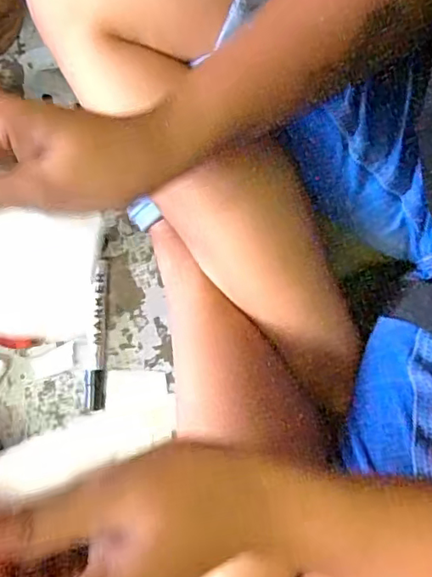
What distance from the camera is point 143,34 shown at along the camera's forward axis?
0.33 m

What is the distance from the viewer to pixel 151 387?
52.3 centimetres

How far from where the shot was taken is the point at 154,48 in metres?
0.33

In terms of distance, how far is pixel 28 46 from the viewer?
1.776 feet

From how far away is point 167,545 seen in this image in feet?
0.74

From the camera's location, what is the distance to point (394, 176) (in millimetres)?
393

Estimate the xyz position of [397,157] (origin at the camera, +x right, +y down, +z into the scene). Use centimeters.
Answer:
(12.3, -9.3, 38.2)

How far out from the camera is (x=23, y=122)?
248 mm

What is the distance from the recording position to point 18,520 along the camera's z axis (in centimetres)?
22.5

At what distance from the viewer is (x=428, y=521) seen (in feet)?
0.83
